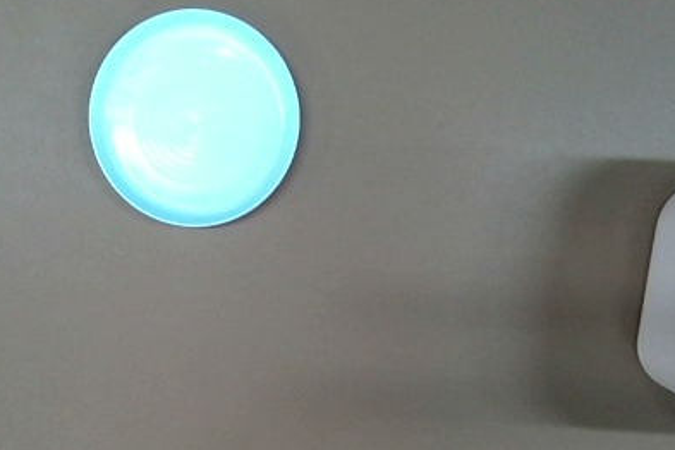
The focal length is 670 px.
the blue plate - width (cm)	18
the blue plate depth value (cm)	59
